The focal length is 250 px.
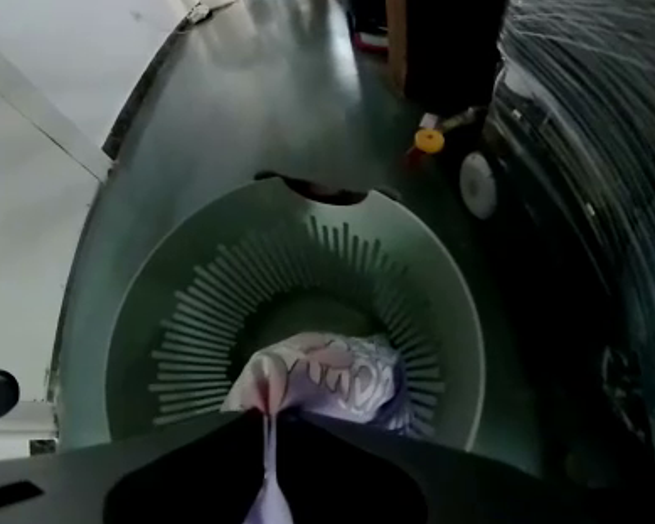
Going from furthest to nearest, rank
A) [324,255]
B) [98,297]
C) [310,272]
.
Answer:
[98,297] → [310,272] → [324,255]

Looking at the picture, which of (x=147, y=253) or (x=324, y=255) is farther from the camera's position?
(x=147, y=253)

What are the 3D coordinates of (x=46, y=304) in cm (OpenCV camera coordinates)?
(-87.2, 11.3, 49.4)

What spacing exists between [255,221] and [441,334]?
0.23 meters

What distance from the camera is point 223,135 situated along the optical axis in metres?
0.77

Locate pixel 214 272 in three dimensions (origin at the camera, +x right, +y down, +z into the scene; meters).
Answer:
(-0.147, 0.012, 0.310)

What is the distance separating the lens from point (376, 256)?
295 millimetres

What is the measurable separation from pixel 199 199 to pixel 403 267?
612 millimetres

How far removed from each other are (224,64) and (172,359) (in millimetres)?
1404

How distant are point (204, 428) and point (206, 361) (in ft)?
1.07

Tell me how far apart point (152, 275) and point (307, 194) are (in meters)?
0.19

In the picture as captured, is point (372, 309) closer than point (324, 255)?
No

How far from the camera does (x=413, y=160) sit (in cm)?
57.0

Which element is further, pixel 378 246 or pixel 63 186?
pixel 63 186

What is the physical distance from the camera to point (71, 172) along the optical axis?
643 mm

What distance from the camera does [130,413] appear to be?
18.5 cm

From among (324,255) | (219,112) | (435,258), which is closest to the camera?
(435,258)

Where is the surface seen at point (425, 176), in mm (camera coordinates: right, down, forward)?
(233, -202, 597)

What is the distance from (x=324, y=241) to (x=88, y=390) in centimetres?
73.5

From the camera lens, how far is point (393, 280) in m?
0.30

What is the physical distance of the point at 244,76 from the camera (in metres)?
0.95

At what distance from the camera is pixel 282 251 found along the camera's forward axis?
350 mm

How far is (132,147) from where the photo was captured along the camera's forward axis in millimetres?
871
